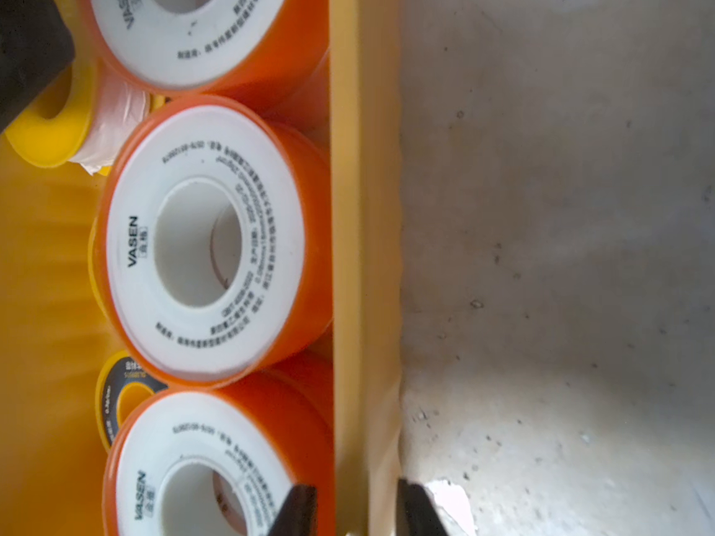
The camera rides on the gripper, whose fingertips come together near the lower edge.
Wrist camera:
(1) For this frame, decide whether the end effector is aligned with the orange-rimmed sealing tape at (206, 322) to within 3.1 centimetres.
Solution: no
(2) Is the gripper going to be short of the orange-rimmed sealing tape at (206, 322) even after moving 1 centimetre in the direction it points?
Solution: yes
